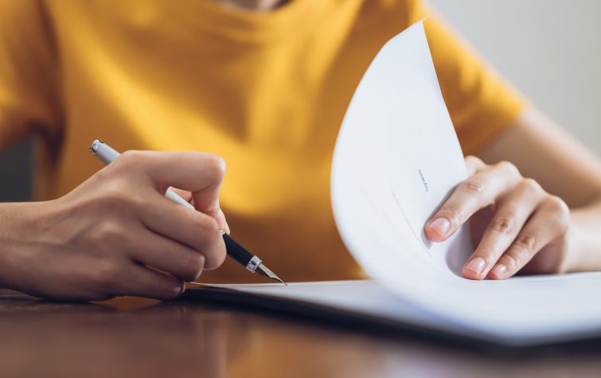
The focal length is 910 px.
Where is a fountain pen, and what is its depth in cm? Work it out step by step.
Pixel: (171, 195)
Edges: (93, 142), (284, 284)
Size in pixels = √((284 − 93)² + (284 − 142)²) = 238 px
True size ≈ 12.2 cm
Depth = focal length × true size ÷ size in pixels = 910 × 12.2 ÷ 238 = 46.6 cm
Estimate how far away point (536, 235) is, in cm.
52.8
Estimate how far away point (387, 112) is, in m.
0.43
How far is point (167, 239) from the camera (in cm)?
45.7
